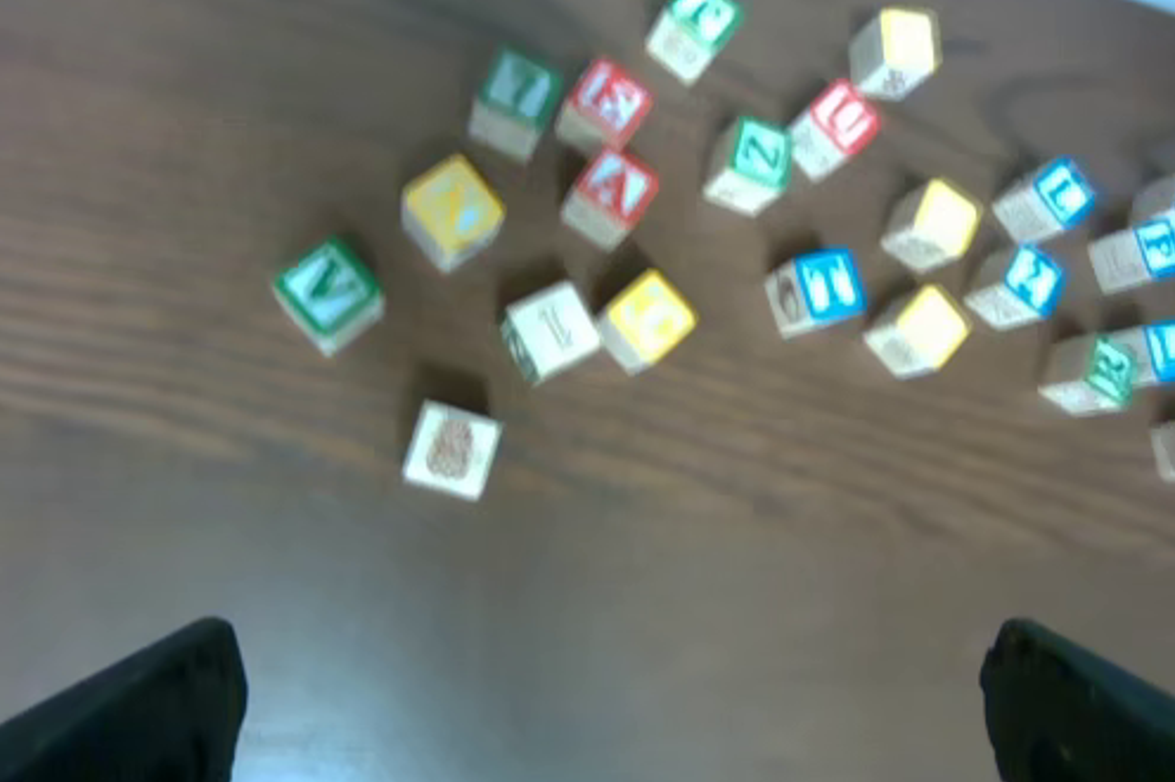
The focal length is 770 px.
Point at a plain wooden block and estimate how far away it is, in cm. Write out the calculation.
Pixel: (451, 453)
Edge pixels: (441, 489), (464, 412)
Span in the image = √((464 − 441)² + (489 − 412)²) = 80 px
Actual span ≈ 3.1 cm
Distance from the camera = focal length × actual span / span in the image = 770 × 3.1 / 80 = 29.8 cm
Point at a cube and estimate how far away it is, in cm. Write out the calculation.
Pixel: (920, 330)
Edge pixels: (884, 364), (953, 303)
Span in the image = √((953 − 884)² + (364 − 303)²) = 92 px
Actual span ≈ 4.4 cm
Distance from the camera = focal length × actual span / span in the image = 770 × 4.4 / 92 = 36.8 cm
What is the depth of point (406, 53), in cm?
34.8
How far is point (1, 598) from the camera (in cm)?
27.6
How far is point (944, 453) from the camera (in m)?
0.398
